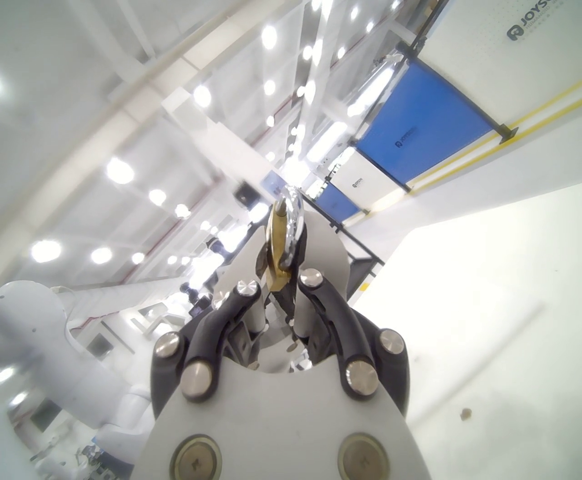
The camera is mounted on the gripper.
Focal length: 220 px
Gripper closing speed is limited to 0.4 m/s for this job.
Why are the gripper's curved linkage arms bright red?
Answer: They aren't red; they're black.
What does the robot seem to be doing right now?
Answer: Holding a small shiny gold-and-silver object
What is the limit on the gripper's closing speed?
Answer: The gripper's closing speed is limited to 0.4 m/s.
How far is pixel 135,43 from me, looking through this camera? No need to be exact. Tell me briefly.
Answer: 2.7 metres.
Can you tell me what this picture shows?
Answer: A robot gripper with black linkages holds a small shiny object in a bright indoor hall with many ceiling lights and blue and white partition panels.
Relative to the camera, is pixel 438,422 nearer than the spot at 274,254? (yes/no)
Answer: No
